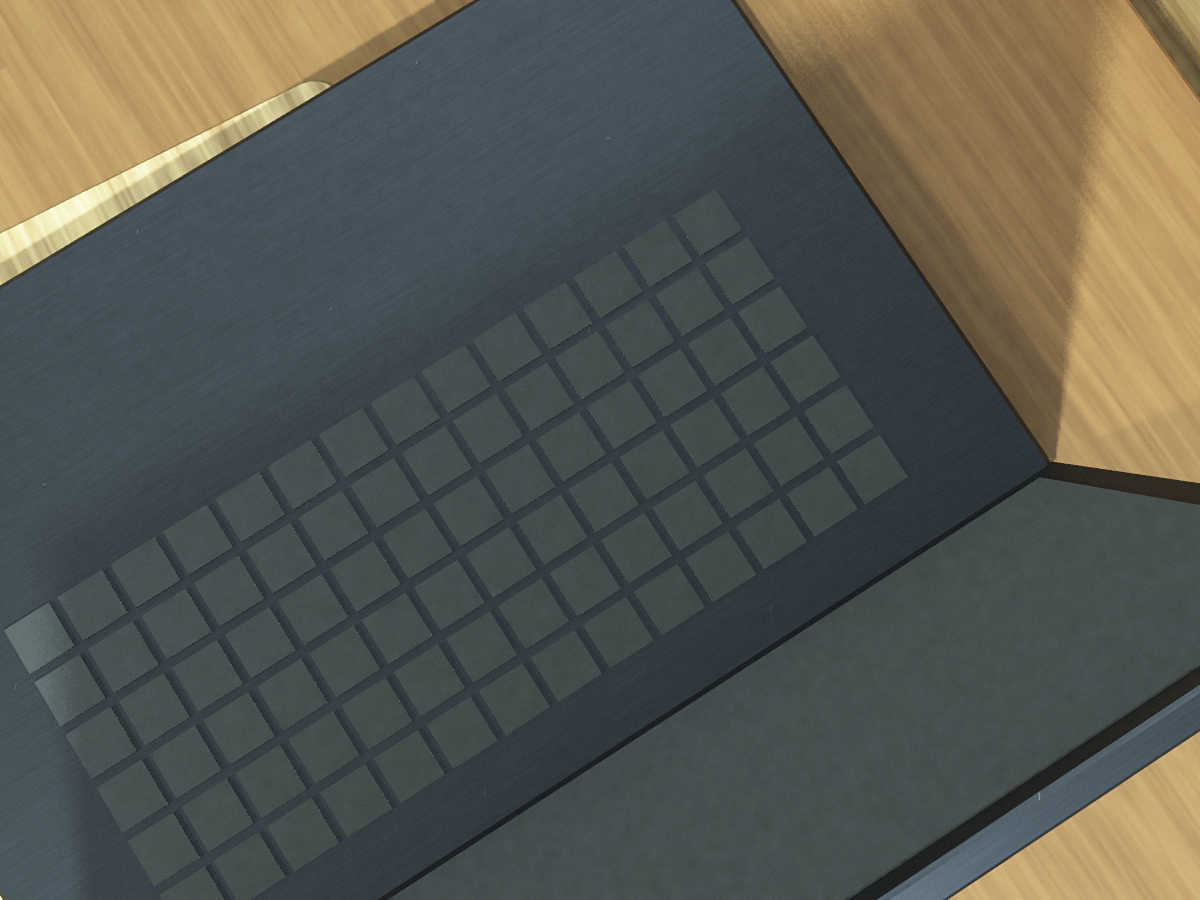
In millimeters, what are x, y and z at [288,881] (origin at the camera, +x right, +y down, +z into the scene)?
(-95, 131, 555)

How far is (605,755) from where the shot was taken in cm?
55.7

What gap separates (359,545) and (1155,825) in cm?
26.4

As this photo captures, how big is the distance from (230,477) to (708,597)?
155 millimetres

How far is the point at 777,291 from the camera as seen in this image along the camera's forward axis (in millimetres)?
582

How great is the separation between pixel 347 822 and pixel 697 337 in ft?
0.610

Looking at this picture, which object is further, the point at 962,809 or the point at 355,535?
the point at 355,535

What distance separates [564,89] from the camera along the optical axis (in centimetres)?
59.4

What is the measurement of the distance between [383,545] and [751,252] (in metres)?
0.150

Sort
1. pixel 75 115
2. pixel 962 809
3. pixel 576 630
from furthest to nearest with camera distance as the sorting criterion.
pixel 75 115
pixel 576 630
pixel 962 809

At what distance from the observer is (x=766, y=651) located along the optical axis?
22.13 inches

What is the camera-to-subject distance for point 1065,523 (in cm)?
50.7

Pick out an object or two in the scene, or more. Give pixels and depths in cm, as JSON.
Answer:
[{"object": "laptop", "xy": [549, 511], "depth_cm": 57.1}]

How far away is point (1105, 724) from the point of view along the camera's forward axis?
0.368m

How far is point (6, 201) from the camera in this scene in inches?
23.65

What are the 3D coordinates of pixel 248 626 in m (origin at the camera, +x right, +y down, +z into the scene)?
(-0.109, 0.055, 0.566)

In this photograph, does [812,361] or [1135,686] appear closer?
[1135,686]

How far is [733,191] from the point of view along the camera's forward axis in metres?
0.589
